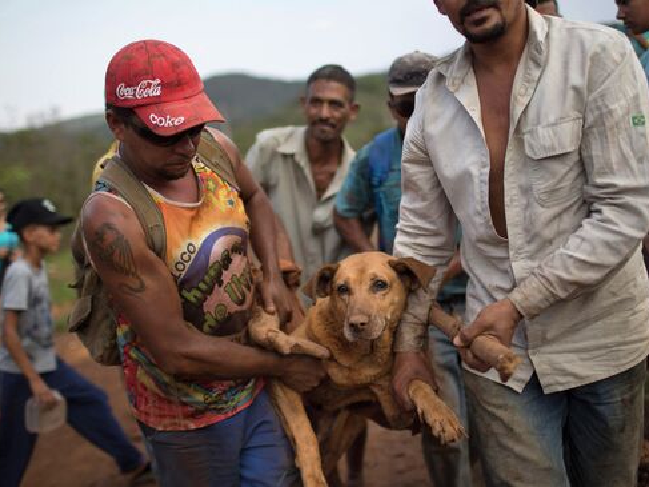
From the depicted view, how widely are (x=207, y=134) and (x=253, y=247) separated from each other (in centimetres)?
61

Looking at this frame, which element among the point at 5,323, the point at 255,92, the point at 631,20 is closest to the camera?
the point at 631,20

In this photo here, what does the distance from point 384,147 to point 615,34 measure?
2051mm

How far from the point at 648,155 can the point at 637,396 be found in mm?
978

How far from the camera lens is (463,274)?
12.6ft

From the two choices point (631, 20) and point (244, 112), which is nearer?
point (631, 20)

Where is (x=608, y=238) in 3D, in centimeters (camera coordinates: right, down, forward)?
(97, -2, 217)

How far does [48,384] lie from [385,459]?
271 centimetres

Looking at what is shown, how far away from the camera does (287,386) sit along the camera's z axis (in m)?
3.04

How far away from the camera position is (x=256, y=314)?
296 cm

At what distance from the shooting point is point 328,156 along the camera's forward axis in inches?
200

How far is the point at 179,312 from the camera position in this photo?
254cm

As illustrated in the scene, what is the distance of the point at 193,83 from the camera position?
2.53 m

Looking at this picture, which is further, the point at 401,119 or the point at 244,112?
the point at 244,112

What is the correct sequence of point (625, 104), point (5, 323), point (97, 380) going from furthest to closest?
point (97, 380)
point (5, 323)
point (625, 104)

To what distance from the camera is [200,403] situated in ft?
9.03

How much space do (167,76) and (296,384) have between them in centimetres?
147

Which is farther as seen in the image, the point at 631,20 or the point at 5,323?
the point at 5,323

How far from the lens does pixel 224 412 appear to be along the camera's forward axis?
2.82m

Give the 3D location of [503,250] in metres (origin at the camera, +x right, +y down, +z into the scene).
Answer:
(0.69, 0.03, 2.46)

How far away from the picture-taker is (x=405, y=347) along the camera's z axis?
2.95 m

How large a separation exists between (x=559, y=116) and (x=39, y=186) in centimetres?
1962

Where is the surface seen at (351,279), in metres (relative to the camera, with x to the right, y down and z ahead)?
(0.13, 0.17, 3.02)
